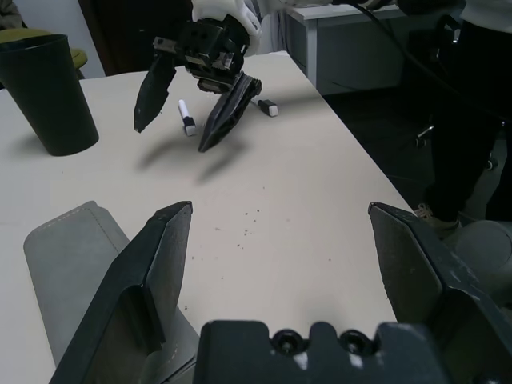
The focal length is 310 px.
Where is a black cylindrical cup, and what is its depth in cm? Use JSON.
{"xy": [38, 75], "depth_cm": 31.6}
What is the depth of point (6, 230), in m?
0.268
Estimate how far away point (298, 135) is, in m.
0.353
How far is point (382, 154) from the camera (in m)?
1.728
